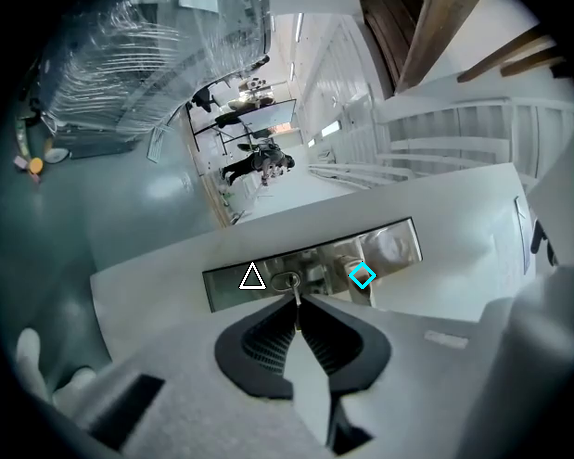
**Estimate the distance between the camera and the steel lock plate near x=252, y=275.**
169 millimeters

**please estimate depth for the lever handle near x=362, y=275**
158 millimeters

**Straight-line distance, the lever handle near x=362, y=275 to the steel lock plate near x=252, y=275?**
138 millimeters

